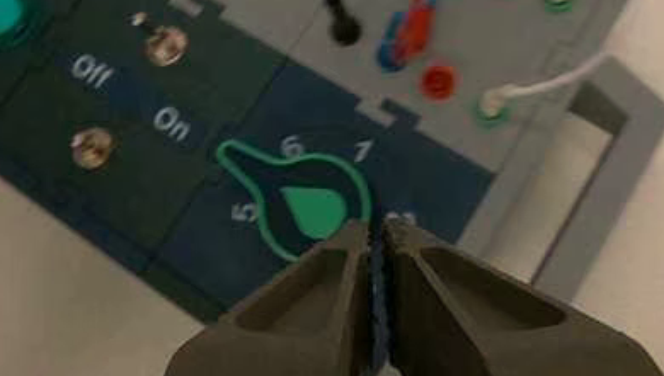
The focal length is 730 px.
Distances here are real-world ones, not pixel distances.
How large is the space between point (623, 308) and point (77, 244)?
278 millimetres

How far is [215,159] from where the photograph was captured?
29.8cm

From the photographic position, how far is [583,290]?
13.84 inches

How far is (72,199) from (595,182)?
210 mm

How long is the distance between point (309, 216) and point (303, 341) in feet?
0.590

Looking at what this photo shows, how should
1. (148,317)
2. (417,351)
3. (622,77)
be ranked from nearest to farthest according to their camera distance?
(417,351) → (622,77) → (148,317)

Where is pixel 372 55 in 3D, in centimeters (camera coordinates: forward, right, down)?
(29.6, 1.7, -5.5)

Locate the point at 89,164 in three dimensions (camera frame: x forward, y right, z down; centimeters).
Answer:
(30.4, -10.2, -1.0)

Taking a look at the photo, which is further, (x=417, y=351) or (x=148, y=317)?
(x=148, y=317)

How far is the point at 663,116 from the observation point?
0.904 feet

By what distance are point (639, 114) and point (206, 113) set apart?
173mm

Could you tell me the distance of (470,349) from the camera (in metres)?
0.083

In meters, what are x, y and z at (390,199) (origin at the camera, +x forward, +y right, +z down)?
(0.284, 0.023, 0.004)

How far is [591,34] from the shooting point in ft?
0.936

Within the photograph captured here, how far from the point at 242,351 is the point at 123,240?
22.7 centimetres

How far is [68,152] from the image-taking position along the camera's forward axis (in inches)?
12.12

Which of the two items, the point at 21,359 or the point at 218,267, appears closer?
the point at 218,267

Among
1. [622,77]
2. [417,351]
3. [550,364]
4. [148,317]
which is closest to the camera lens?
[550,364]

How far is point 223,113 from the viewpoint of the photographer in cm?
30.1

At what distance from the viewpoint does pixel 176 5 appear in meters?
0.314

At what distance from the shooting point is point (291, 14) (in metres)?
0.305

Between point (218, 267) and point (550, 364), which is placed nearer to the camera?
point (550, 364)

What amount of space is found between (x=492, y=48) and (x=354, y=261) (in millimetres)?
197
